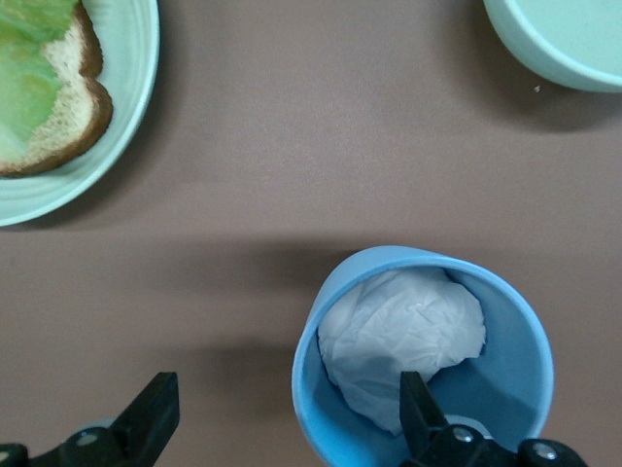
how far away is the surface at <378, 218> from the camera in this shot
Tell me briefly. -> It's 21.1 cm away.
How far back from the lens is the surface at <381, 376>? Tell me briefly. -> Roughly 16.0 cm.
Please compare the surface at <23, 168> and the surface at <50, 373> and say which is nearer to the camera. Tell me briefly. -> It's the surface at <23, 168>.
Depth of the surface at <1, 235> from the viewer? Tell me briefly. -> Its depth is about 21.8 cm.
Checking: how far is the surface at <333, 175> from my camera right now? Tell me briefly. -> The camera is 20.9 cm from the surface at <333, 175>.
